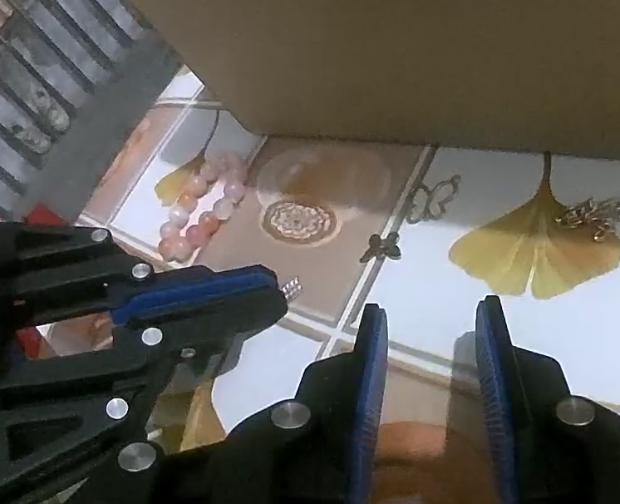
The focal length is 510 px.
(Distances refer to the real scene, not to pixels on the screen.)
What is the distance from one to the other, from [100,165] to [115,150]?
0.085 m

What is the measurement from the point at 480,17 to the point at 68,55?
2.613 metres

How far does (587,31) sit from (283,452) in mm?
108

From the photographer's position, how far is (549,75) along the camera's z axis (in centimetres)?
11.7

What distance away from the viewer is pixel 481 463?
11.9 centimetres

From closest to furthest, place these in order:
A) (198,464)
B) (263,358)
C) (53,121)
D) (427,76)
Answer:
1. (198,464)
2. (427,76)
3. (263,358)
4. (53,121)

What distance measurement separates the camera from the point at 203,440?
0.181 m

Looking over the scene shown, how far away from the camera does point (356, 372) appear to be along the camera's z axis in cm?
9.7

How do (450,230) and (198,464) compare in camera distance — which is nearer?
(198,464)

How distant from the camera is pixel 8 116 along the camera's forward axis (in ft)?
6.941

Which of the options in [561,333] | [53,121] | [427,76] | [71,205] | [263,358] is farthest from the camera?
[53,121]

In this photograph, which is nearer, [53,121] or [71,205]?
[71,205]

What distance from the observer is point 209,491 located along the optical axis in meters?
0.075

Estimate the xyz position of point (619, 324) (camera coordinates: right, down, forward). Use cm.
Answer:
(7.8, 2.1, 11.4)

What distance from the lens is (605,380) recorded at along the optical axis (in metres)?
0.110

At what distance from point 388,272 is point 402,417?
5.0 centimetres

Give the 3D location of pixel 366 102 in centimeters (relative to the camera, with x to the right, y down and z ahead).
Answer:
(1.9, -5.4, 17.8)

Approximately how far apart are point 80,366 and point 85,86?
8.432ft

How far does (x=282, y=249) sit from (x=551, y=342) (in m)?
0.112

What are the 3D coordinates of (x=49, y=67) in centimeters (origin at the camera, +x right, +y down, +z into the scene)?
(-133.5, -83.5, 217.8)

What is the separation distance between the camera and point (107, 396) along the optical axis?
144 millimetres

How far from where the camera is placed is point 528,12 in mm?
101
